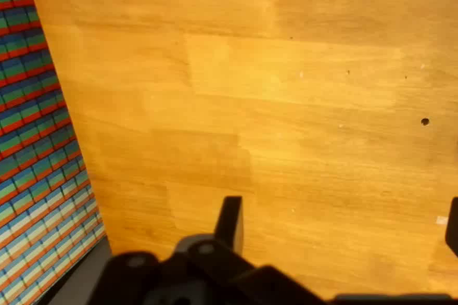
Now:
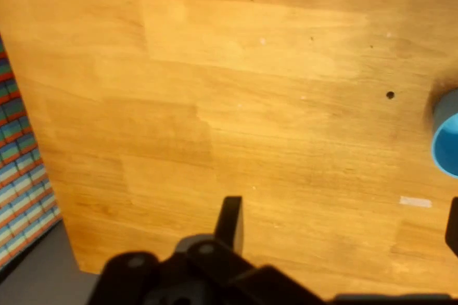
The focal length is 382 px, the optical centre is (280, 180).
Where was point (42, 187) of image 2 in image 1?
[85, 210]
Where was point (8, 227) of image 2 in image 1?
[55, 250]
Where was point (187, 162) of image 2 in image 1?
[228, 187]
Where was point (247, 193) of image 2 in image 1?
[286, 216]
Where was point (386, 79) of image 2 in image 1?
[421, 107]
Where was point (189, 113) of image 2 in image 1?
[231, 142]
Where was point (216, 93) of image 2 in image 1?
[256, 124]
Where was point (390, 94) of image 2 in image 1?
[425, 121]
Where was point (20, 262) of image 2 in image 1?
[63, 281]
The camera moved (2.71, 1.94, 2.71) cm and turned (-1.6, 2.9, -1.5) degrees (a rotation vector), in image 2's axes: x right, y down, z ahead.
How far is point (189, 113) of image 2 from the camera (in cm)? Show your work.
In image 1: (231, 142)
Lens distortion: small
With the camera's turn undone = (231, 142) rotated by (1.6, -2.9, 1.5) degrees = (212, 129)
Shift in x = 212 − 189 = 23 px
Pixels from centre = 212 − 280 = -68 px
Depth = (focal length × move right − pixels from centre × move ahead) ÷ shift = (382 × 2.71 − (-68) × 2.71) ÷ 23 = (1035.22 − (-184.28)) ÷ 23 = 1219.5 ÷ 23 = 53.0 cm
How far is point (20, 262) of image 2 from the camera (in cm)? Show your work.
In image 1: (63, 281)
Lens distortion: small
With the camera's turn undone = (63, 281) rotated by (1.6, -2.9, 1.5) degrees = (36, 267)
Shift in x = 36 − 20 = 16 px
Pixels from centre = 36 − 280 = -244 px
Depth = (focal length × move right − pixels from centre × move ahead) ÷ shift = (382 × 2.71 − (-244) × 2.71) ÷ 16 = (1035.22 − (-661.24)) ÷ 16 = 1696.46 ÷ 16 = 106.0 cm
